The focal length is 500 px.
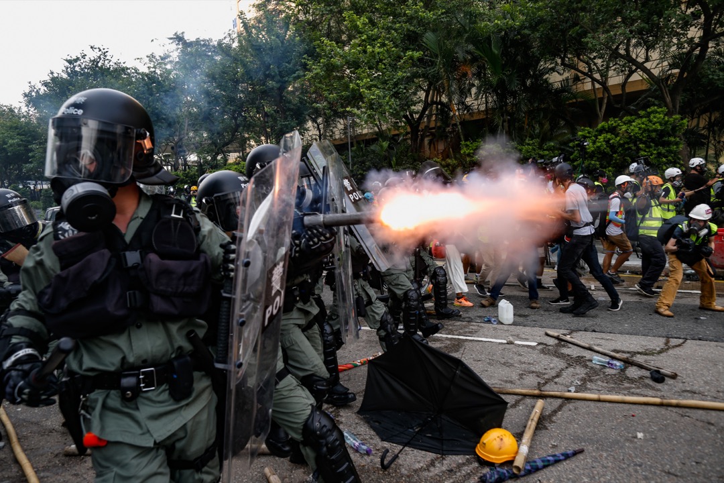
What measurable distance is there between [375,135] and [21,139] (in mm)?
28393

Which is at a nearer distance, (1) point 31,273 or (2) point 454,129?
(1) point 31,273

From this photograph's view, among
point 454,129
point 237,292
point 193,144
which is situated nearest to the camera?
point 237,292

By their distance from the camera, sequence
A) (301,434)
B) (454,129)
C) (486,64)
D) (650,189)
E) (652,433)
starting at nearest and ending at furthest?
1. (301,434)
2. (652,433)
3. (650,189)
4. (486,64)
5. (454,129)

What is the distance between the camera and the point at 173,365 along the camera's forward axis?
1967 millimetres

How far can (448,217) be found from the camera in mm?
4941

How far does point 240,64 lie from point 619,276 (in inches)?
679

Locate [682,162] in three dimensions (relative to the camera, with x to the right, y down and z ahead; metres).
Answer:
(8.53, -2.11, 13.23)

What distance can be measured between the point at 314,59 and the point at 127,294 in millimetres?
19859

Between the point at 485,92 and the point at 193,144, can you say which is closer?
the point at 485,92

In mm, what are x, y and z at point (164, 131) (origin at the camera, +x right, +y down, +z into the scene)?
(-9369, -5202, 23625)

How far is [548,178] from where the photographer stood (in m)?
8.46

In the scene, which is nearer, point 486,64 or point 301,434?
point 301,434

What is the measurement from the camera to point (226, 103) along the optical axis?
72.4 feet

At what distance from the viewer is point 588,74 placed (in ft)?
51.4

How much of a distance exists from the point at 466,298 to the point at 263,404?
20.1 ft

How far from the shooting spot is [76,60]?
29406 mm

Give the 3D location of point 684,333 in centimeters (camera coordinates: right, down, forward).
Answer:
(354, 101, 545)

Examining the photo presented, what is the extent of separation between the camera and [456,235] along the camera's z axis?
719 cm

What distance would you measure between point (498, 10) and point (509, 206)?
478 inches

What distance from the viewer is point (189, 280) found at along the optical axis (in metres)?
1.97

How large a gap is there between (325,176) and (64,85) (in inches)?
1252

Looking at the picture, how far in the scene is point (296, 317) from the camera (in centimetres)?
329
